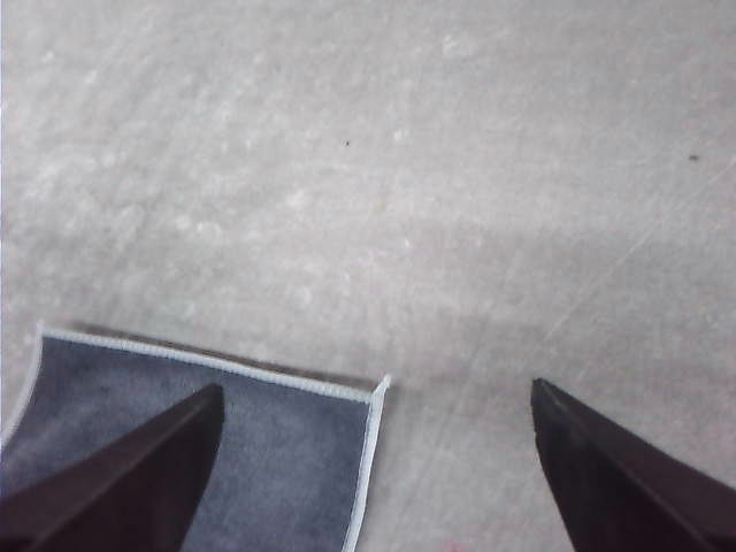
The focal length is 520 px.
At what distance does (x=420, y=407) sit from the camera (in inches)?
11.25

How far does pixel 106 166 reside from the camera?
441 mm

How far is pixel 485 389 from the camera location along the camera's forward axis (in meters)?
0.28

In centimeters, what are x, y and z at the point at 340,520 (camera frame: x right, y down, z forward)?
(-1.9, 12.7, 27.0)

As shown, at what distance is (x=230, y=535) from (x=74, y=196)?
30.9cm

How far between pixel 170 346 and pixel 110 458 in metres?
0.27

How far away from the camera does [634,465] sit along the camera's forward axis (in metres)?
0.09

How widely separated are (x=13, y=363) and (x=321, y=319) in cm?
23.0

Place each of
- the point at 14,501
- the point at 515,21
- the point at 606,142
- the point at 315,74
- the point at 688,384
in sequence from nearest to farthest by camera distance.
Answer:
the point at 14,501 < the point at 688,384 < the point at 606,142 < the point at 515,21 < the point at 315,74

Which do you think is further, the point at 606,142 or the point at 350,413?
the point at 606,142

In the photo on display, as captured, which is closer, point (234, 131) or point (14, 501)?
point (14, 501)

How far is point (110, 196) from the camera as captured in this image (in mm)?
423

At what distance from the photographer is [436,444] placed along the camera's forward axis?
27.5 cm

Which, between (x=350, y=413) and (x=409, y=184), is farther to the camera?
(x=409, y=184)

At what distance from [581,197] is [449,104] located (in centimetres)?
12.1

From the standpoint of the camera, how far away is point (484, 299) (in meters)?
0.30

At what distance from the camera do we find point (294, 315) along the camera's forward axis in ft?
1.09

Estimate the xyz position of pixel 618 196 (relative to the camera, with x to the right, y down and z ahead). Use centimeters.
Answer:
(14.3, -4.7, 31.2)

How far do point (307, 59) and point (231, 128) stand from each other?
87mm

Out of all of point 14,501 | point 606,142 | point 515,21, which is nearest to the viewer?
point 14,501

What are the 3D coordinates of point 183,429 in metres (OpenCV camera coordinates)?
(-0.037, 0.030, 0.100)

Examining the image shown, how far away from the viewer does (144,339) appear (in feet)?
1.16

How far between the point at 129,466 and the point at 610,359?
248 mm
